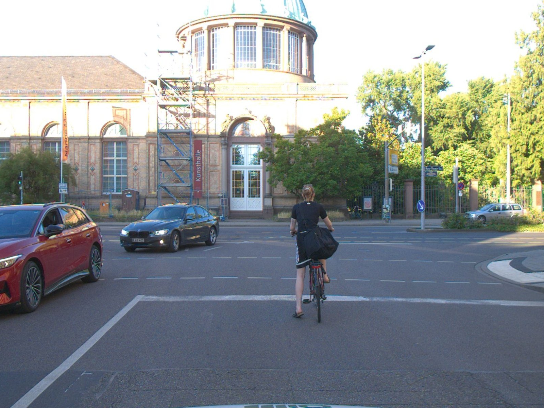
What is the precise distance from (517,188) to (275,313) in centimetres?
4538

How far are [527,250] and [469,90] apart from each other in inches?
2483

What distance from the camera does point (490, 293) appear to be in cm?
980

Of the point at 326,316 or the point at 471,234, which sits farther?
the point at 471,234

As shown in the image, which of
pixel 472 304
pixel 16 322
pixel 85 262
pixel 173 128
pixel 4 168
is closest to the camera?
pixel 16 322

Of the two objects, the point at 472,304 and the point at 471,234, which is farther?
the point at 471,234

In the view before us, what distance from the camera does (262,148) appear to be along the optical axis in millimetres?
44886

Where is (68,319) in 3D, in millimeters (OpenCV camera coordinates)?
(-2759, 1495, 7390)

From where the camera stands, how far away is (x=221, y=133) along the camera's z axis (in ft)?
145

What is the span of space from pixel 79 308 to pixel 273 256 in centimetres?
804

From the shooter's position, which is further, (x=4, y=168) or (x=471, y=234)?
(x=4, y=168)

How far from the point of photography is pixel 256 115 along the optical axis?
1764 inches

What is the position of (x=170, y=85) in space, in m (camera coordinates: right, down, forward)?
(-8.23, -9.19, 44.44)

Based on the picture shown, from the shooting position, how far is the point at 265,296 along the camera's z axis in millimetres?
9033

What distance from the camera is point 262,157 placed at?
40862 millimetres

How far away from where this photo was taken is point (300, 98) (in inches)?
1763

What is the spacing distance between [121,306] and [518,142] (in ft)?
145

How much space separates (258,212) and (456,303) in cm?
3599

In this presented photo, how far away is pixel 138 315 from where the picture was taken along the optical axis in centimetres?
754

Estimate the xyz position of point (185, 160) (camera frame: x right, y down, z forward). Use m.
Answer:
(-7.09, -3.37, 44.57)

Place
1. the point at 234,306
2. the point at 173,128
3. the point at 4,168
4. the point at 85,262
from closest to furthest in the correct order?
1. the point at 234,306
2. the point at 85,262
3. the point at 4,168
4. the point at 173,128

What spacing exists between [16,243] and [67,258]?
1.23 m

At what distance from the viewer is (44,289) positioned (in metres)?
8.26
